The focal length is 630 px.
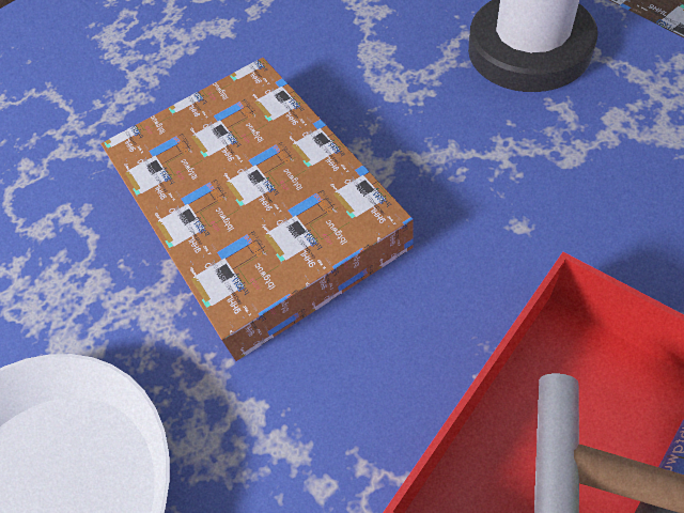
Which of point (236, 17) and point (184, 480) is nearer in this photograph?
point (184, 480)

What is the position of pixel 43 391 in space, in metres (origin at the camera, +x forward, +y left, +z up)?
(0.579, 0.277, -0.125)

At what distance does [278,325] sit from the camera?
23.10 inches

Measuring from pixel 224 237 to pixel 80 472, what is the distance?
0.801 ft

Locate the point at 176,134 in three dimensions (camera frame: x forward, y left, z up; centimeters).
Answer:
(67.5, 17.9, 13.2)

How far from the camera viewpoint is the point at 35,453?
1.835 ft

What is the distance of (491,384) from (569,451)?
0.143 metres

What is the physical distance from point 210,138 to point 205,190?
0.070 metres

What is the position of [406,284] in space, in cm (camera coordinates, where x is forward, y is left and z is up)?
(61.4, -6.3, -2.8)

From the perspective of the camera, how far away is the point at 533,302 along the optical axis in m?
0.510

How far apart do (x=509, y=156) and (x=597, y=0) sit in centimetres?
28.0

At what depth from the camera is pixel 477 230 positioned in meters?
0.638

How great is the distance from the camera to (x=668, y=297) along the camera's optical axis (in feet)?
1.906

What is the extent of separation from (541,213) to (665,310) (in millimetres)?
177

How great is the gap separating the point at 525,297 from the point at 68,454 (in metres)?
0.441

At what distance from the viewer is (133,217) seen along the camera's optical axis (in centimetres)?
69.0

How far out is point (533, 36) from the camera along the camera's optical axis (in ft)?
2.268

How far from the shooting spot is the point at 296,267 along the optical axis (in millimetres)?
575

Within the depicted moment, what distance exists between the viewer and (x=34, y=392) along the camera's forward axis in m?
0.577
